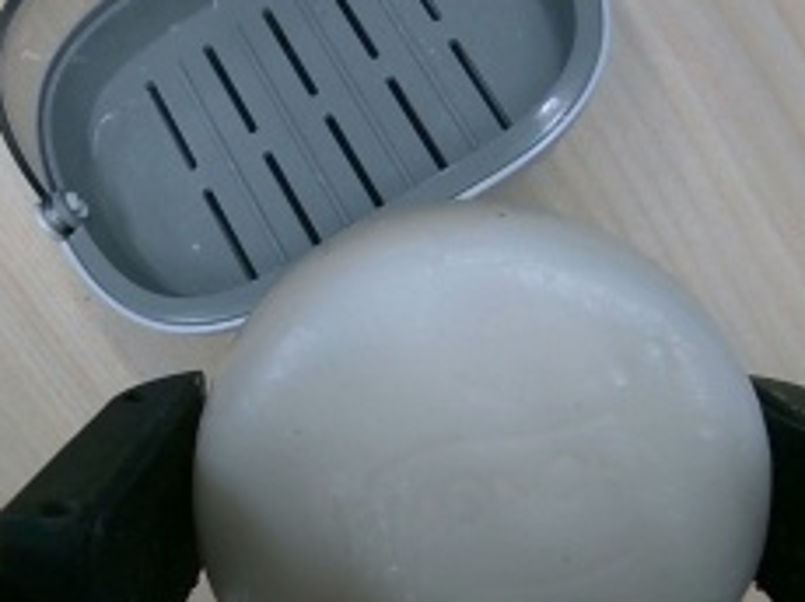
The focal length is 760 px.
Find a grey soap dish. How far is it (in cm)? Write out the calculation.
Location: (246, 99)
Endpoints: (8, 141), (547, 141)
Span in pixels = 547 - 8 = 539 px
Physical span: about 14.1 cm
Depth = focal length * physical span / span in pixels = 760 * 14.1 / 539 = 19.9 cm
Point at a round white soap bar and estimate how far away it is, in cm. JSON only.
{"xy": [481, 449], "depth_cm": 7.0}
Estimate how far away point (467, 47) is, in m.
0.193
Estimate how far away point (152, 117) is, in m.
0.196
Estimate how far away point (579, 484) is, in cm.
7.1
